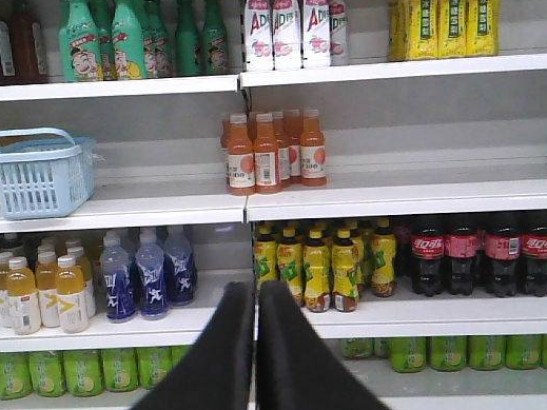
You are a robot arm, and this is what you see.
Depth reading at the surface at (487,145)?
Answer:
Looks like 1.47 m.
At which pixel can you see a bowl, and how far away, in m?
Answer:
The camera can't see the bowl from here.
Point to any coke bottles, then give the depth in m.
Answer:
(480,253), 1.37 m
